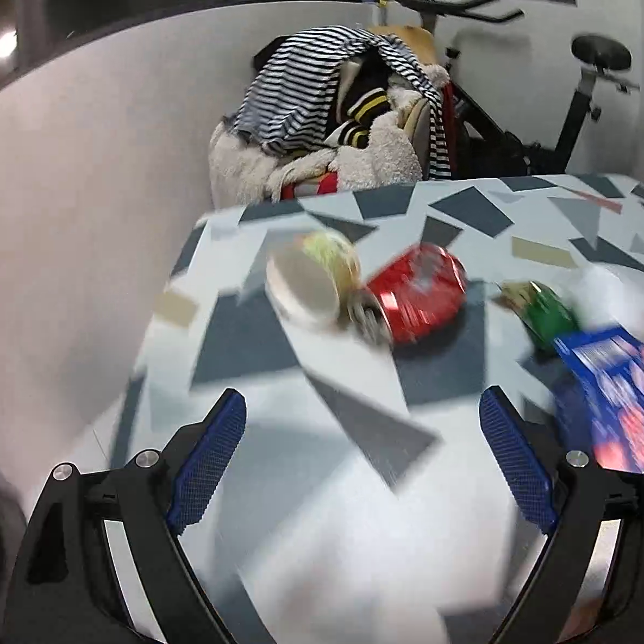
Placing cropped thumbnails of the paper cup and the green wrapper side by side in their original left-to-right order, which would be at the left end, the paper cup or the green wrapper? the paper cup
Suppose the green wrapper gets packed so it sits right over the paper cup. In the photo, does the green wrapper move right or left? left
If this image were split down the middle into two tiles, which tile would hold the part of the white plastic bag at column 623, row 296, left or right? right
